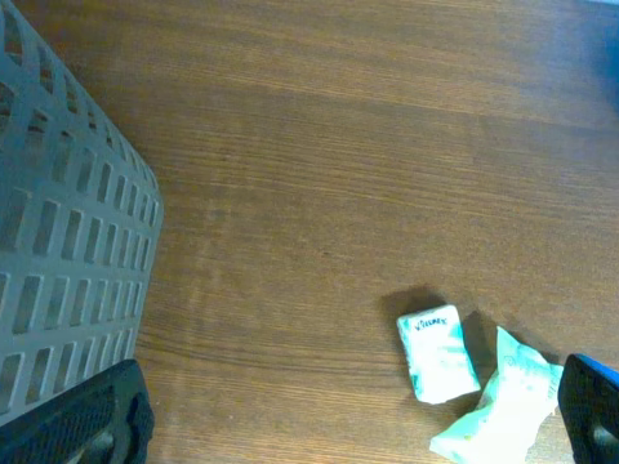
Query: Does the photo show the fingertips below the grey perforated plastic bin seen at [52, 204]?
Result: Yes.
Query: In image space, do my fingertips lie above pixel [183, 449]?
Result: Yes.
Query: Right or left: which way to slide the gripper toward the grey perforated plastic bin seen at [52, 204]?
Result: Left for the grey perforated plastic bin seen at [52, 204].
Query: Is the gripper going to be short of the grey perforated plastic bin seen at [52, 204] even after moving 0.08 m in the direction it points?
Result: yes
